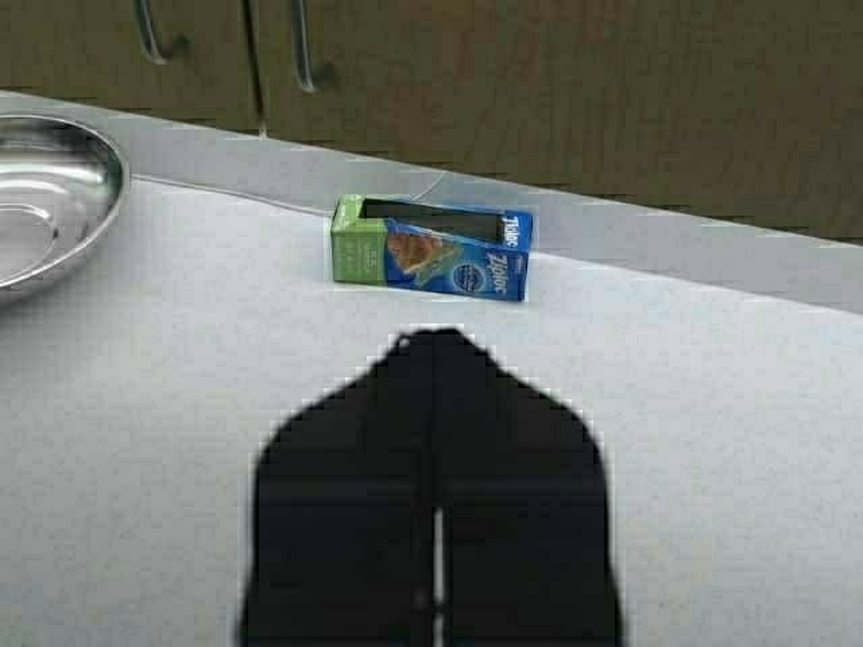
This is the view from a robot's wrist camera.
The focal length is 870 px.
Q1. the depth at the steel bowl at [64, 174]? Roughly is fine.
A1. 82 centimetres

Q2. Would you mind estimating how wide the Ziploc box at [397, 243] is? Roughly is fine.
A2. 8 centimetres

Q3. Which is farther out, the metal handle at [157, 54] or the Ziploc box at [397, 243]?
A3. The Ziploc box

